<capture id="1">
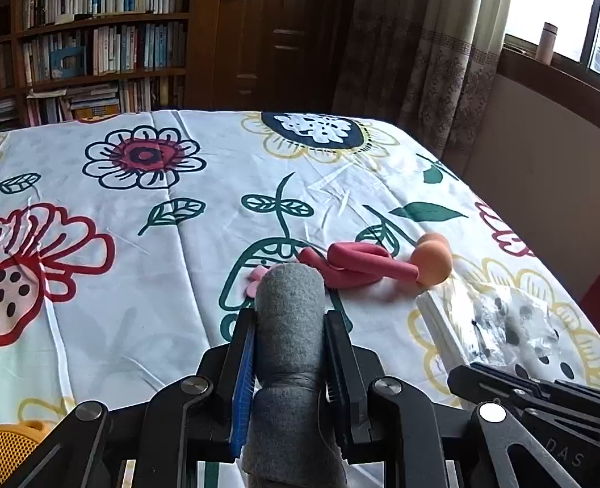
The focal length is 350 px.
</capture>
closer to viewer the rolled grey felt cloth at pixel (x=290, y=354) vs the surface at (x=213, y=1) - the rolled grey felt cloth at pixel (x=290, y=354)
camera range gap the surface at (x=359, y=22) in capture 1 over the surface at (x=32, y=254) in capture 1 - 47.2 in
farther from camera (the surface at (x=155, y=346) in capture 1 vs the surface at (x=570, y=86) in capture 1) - the surface at (x=570, y=86) in capture 1
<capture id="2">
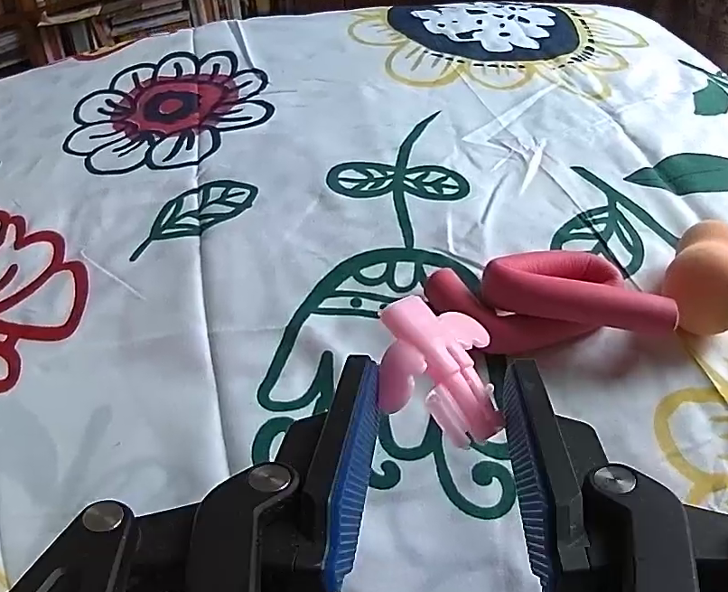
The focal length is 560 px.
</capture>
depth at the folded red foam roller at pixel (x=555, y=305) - 7.5 in
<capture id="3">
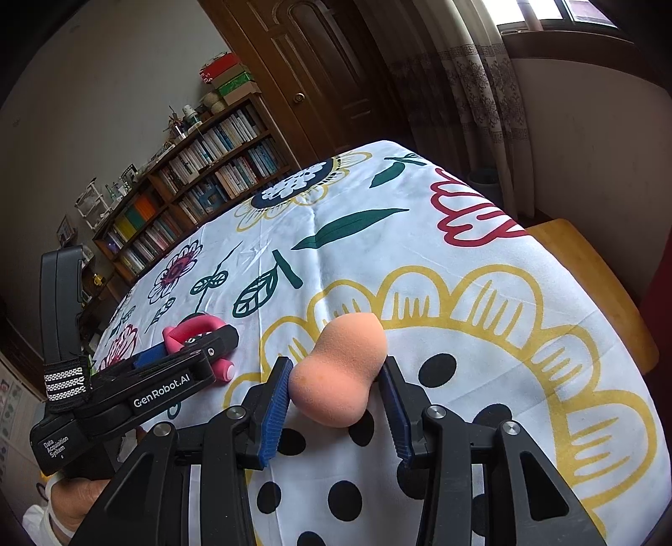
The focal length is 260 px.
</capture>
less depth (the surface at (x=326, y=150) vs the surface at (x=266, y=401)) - the surface at (x=266, y=401)
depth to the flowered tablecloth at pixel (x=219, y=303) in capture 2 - 8.9 in
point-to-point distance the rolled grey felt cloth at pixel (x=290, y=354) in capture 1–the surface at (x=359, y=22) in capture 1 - 69.0 in
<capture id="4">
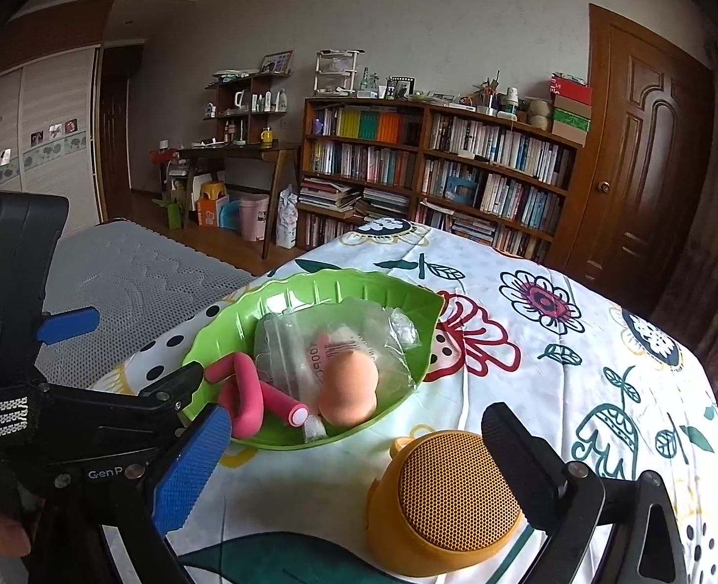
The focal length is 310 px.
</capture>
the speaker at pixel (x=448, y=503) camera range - 3.9 in
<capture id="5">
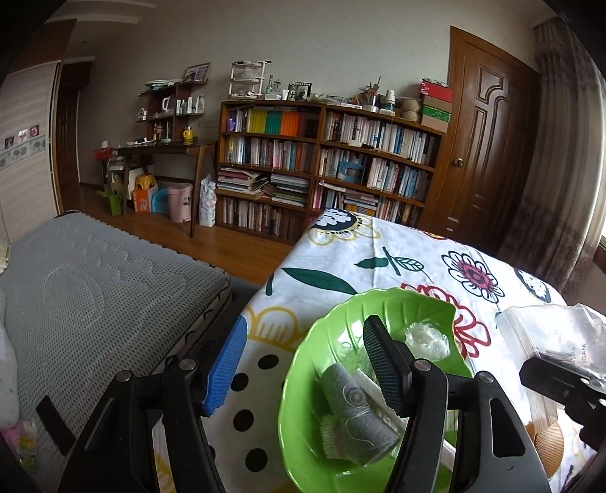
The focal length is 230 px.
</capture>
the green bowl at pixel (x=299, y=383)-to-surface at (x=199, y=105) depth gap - 58.1 in
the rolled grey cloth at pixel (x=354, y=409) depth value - 5.5 in
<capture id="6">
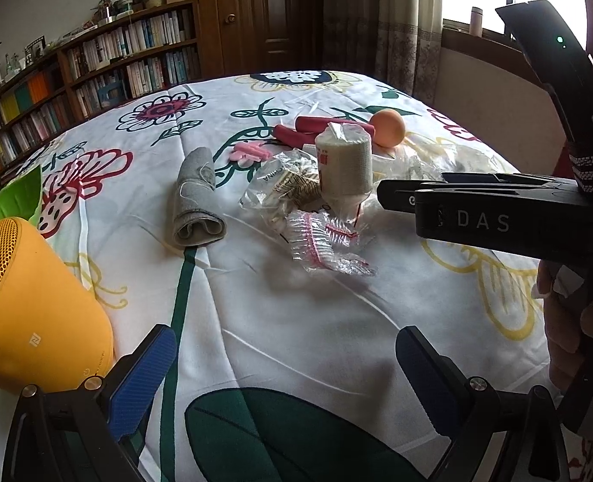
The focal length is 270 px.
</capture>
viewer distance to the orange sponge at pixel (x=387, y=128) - 9.2 in
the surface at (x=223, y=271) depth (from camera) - 5.7 in
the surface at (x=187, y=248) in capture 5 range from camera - 63.3 in
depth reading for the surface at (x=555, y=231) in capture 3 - 22.4 in
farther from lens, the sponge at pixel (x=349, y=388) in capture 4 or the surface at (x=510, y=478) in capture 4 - the sponge at pixel (x=349, y=388) in capture 4
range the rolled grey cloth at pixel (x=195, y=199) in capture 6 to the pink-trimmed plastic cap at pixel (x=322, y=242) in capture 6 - 3.2 in
